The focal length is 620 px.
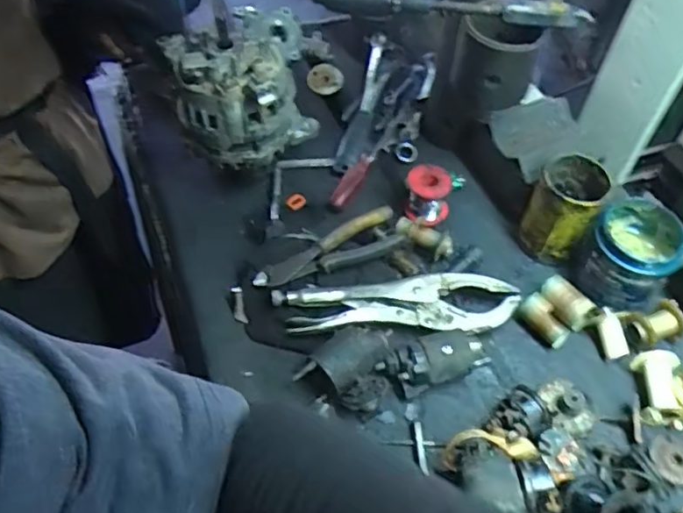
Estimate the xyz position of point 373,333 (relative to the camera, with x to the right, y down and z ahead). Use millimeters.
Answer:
(33, 81, 653)

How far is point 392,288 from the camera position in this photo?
68.1cm

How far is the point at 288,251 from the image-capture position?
72.6 cm

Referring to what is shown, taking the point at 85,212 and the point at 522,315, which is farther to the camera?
the point at 85,212

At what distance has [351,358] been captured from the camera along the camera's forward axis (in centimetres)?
62.2

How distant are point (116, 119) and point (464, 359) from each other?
654 mm

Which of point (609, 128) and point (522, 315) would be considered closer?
point (522, 315)

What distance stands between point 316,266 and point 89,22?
0.420m

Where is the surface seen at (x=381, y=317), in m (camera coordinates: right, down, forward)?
(0.043, 0.066, 0.669)

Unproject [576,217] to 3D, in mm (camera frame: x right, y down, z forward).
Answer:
(255, -43, 669)

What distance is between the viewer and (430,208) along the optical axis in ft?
2.473

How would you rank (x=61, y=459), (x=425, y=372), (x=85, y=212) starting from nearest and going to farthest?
(x=61, y=459), (x=425, y=372), (x=85, y=212)

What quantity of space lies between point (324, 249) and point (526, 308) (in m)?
0.230

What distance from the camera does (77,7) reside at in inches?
30.29

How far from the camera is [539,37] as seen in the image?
2.098ft

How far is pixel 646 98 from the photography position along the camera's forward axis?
88.8 centimetres

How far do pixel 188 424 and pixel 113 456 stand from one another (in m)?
0.038

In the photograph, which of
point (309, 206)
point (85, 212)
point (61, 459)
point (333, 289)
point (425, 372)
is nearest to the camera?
point (61, 459)

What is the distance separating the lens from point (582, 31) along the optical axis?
2182 millimetres

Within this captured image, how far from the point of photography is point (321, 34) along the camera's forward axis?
3.313 feet

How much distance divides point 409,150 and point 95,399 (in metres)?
0.660

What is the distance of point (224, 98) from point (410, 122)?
26.9 centimetres

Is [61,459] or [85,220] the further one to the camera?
[85,220]
